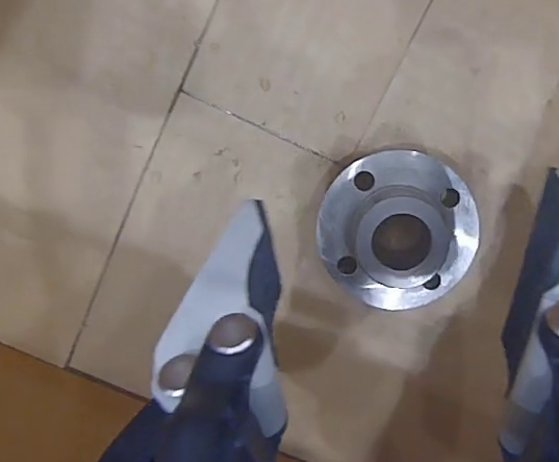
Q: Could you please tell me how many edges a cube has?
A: A cube has twelve edges.
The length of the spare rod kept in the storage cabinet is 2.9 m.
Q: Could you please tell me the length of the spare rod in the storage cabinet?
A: The spare rod in the storage cabinet is 2.9 m long.
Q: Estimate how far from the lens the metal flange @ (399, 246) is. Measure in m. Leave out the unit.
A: 0.170
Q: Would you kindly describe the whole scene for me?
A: A round, shiny metal flange with a large central hole and smaller holes around its rim rests on a tan surface with dark seams. Two gripper fingers reach in from the bottom and right side of the view, with the flange lying between and ahead of them.
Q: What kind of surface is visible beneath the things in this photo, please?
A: A tan, wood-like surface with dark seams
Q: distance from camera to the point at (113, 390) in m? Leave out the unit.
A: 0.203
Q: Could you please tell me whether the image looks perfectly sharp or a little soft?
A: The image looks a little soft, with some blur in the fine details.
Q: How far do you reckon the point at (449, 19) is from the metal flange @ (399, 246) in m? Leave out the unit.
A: 0.078
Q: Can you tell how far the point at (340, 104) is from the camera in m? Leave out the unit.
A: 0.166
